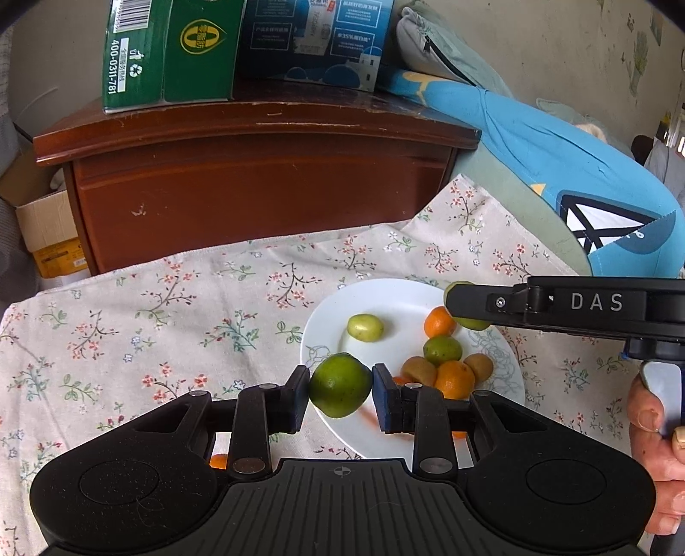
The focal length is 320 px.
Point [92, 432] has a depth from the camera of 0.164 m.
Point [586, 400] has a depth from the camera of 0.263 m.
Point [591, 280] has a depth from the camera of 0.087 m.
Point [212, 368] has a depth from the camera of 0.229 m.
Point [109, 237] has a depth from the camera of 0.249 m.
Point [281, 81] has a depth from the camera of 0.429 m.
